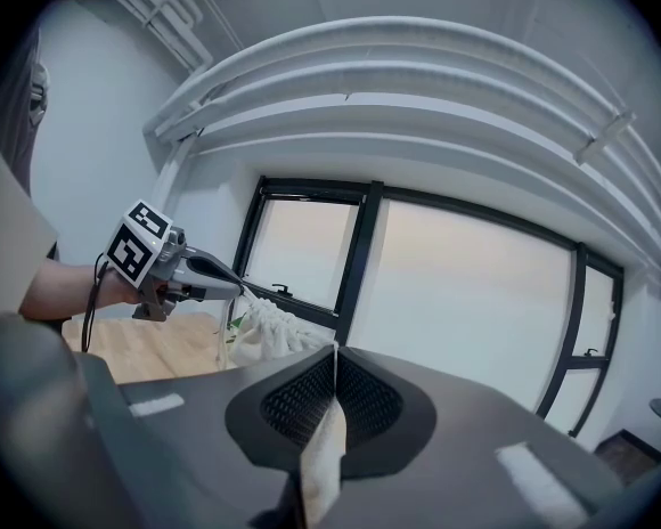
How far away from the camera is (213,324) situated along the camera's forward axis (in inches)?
32.91

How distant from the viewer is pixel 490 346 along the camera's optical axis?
74.2 cm

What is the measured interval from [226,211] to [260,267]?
46.7 centimetres

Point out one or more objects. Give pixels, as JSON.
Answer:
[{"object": "bag", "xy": [262, 326]}]

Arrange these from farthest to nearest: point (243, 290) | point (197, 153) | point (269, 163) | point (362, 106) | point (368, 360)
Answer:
point (197, 153), point (269, 163), point (362, 106), point (243, 290), point (368, 360)

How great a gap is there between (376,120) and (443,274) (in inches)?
37.31

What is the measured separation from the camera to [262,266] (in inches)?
49.44

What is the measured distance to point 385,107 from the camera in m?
0.65

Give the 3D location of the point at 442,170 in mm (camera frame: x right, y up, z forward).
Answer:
(534, 459, 673)

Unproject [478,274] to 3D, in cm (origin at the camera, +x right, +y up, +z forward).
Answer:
(87.8, -5.7, 82.3)

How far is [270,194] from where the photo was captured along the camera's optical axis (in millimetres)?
1257

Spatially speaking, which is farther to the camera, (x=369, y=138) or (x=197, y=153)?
(x=197, y=153)

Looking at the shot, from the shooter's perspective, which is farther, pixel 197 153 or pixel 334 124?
pixel 197 153

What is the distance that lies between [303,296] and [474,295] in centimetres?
107.2

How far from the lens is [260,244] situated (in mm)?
1284

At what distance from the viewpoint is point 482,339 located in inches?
30.15

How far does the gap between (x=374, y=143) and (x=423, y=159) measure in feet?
0.86

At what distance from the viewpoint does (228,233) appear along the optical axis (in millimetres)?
1146
